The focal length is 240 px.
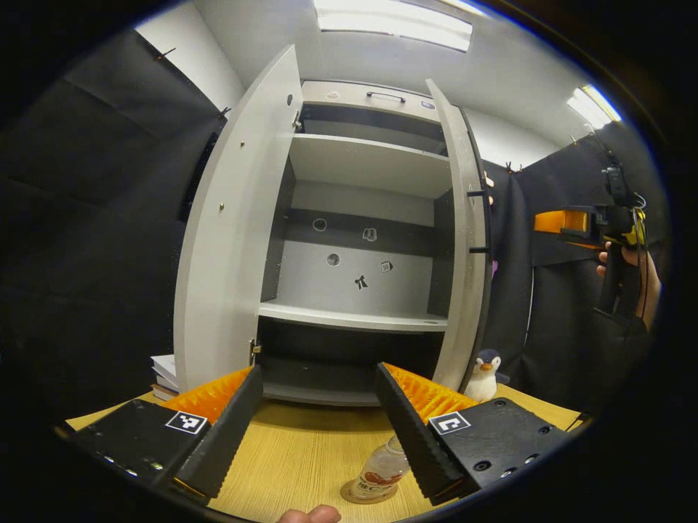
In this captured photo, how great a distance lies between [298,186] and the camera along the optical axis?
713 mm

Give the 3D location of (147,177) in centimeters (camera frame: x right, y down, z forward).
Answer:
(-74.6, -37.4, 58.4)

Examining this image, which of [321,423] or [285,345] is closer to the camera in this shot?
[321,423]

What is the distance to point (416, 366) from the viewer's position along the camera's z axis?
0.66m

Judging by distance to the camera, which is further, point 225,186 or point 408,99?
point 408,99

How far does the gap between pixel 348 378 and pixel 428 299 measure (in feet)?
1.26

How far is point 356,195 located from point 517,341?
115.9cm

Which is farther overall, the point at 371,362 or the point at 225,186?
the point at 371,362

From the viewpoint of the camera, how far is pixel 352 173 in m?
0.66

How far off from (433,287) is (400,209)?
305 millimetres

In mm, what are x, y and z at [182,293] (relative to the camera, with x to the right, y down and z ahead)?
(-154, 33, 178)

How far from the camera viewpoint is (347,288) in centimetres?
71.1

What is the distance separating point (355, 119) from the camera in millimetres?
572

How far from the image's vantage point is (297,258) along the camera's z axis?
696 mm

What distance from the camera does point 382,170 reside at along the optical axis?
620mm

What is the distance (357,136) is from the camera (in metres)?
0.66

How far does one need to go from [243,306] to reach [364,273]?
44.6 cm
